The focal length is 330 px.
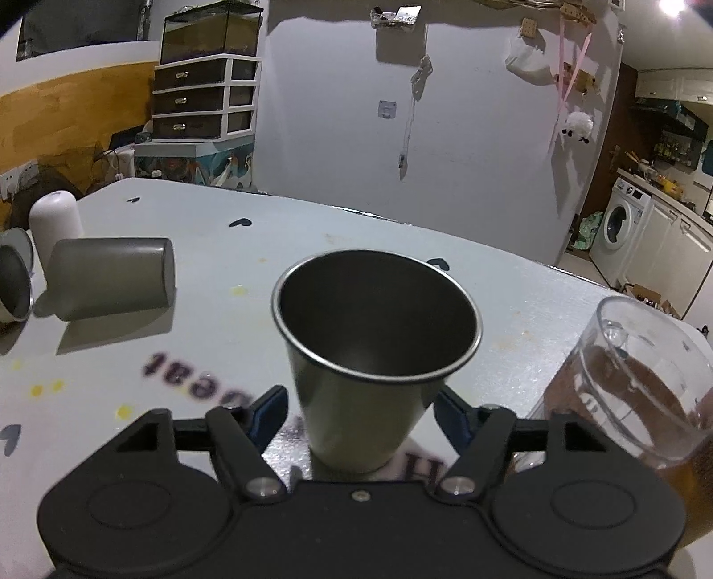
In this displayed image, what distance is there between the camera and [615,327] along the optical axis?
11.9 centimetres

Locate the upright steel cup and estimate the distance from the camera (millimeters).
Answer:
[370,356], 159 millimeters

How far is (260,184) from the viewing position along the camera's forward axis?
1133mm

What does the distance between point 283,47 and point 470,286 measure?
1.04 m

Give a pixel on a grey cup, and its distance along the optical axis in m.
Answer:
[110,278], 0.207 m

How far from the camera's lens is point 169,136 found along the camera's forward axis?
0.86 metres

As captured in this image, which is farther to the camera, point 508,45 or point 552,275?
point 508,45

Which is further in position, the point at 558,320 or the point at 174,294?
the point at 558,320

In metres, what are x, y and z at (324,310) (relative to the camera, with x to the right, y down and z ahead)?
(-0.018, 0.000, 0.146)

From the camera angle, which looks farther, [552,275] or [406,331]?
[552,275]

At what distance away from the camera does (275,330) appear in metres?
0.26

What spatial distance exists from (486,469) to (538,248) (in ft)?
3.60

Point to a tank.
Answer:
[208, 32]

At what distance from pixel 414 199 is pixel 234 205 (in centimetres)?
70.9

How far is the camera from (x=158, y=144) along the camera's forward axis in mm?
818

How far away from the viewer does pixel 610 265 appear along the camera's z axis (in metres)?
2.08

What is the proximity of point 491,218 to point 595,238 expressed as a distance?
2.24 m

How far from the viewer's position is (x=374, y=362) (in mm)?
160

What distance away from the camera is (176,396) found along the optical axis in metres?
0.19

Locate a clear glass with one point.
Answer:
[624, 383]

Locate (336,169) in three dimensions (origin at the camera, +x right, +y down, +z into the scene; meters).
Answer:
(-0.092, -0.469, 1.041)
